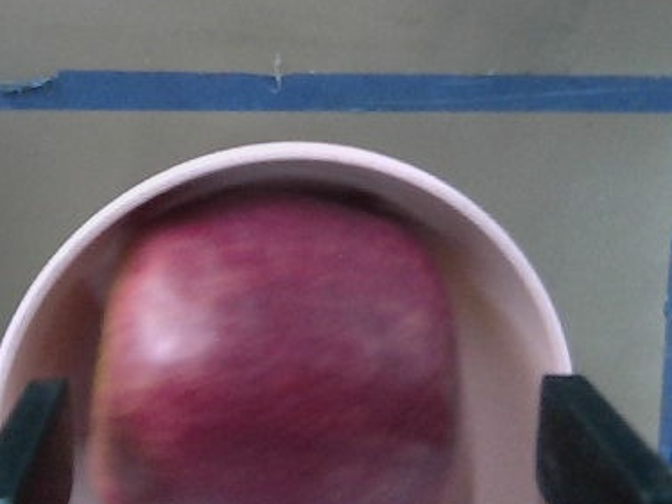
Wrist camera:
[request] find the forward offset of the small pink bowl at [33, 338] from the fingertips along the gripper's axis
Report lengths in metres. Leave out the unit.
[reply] 0.006
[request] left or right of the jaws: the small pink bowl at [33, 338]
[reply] left
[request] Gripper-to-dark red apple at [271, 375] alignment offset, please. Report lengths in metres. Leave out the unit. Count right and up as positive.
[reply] -0.006, 0.009
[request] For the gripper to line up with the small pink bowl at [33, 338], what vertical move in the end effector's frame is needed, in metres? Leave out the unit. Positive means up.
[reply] 0.012
